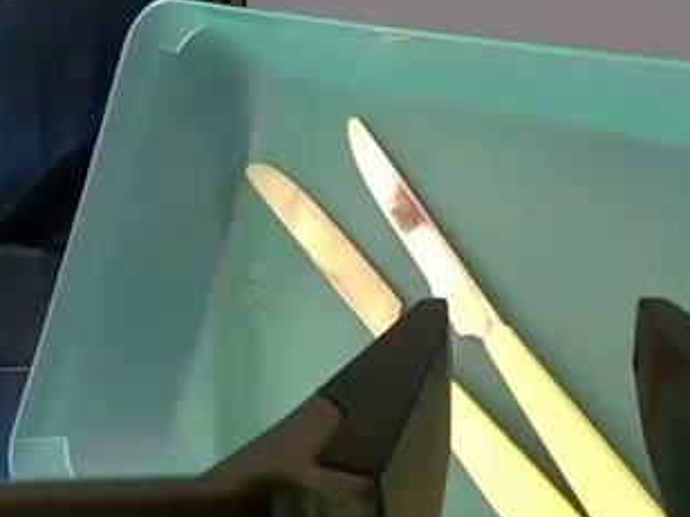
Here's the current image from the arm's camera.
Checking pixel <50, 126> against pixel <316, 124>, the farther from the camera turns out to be pixel <50, 126>.
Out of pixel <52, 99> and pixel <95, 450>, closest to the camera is pixel <95, 450>.
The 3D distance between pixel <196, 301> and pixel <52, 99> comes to 35 centimetres.
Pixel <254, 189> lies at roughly 32 centimetres from the camera.
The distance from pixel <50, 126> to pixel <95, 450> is 38 centimetres.
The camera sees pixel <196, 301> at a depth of 32 centimetres.
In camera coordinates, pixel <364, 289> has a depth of 28 centimetres.
